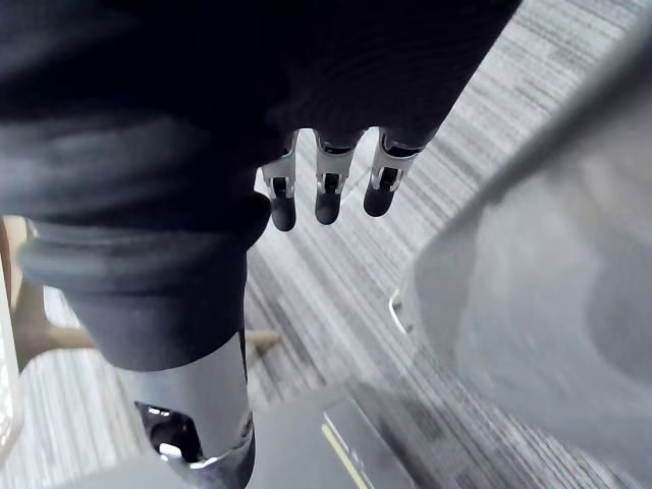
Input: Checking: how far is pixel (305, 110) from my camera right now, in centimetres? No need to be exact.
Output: 7 cm
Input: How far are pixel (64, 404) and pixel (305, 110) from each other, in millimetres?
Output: 1416 mm
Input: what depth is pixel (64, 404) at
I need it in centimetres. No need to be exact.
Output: 105 cm
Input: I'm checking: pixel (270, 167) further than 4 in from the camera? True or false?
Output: true
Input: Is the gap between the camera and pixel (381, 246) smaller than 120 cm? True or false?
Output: true
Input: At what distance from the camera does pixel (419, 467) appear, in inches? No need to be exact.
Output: 18 in
